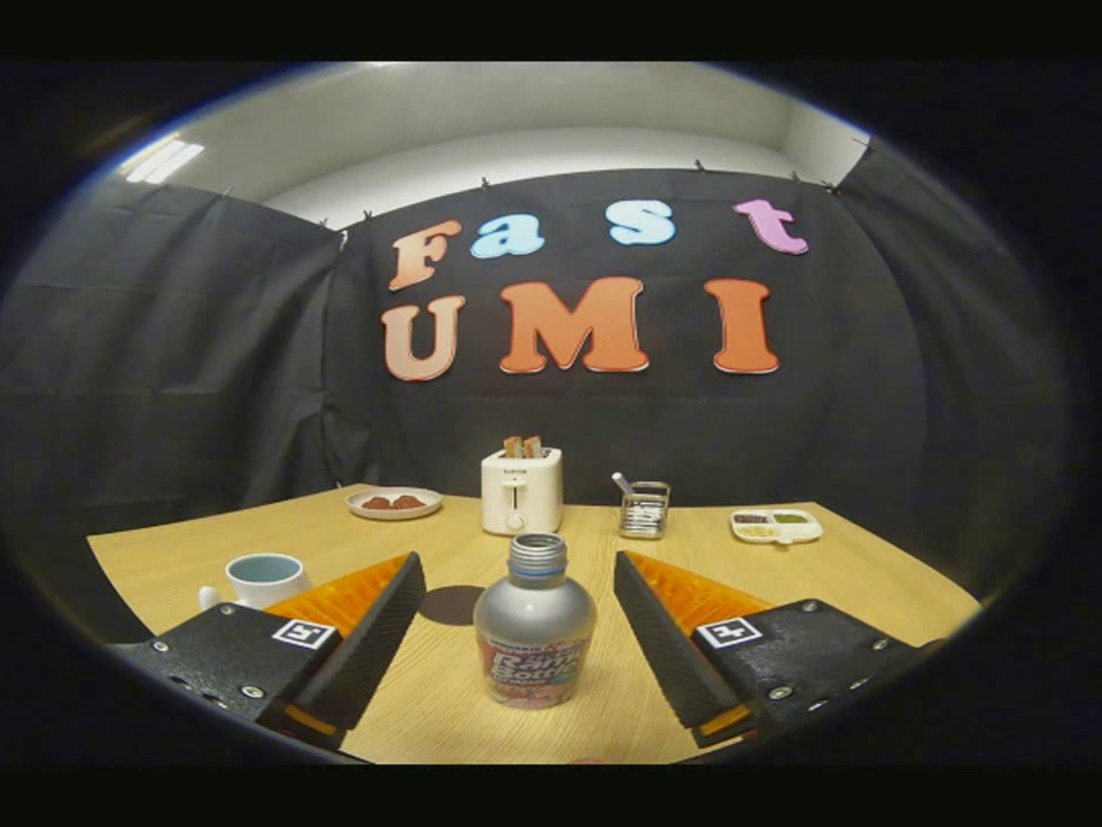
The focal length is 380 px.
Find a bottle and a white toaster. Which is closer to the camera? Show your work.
Bottle: at (534, 626), depth ~ 17.8 cm
White toaster: at (521, 491), depth ~ 60.4 cm
Comparison: 17.8 < 60.4
Closer: bottle
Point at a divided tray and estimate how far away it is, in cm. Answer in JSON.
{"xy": [776, 525], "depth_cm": 51.7}
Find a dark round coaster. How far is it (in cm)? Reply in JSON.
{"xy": [451, 604], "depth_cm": 37.4}
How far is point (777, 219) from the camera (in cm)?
68.9
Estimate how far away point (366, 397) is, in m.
1.110
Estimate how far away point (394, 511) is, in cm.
69.9
